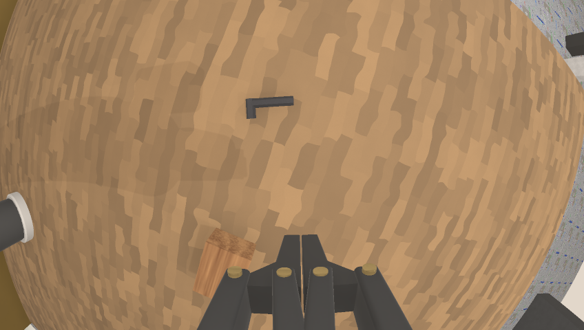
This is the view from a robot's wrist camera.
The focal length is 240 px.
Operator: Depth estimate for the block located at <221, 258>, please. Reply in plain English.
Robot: 7.2 inches.
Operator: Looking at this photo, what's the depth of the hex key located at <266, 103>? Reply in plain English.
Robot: 7.2 inches.
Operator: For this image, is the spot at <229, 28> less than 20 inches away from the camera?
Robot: yes
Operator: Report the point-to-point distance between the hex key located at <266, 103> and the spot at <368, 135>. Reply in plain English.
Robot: About 3.5 inches apart.
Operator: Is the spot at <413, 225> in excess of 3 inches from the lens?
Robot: yes
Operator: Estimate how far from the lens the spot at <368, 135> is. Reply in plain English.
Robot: It's 7.6 inches away.
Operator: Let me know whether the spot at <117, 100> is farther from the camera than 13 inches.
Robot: no
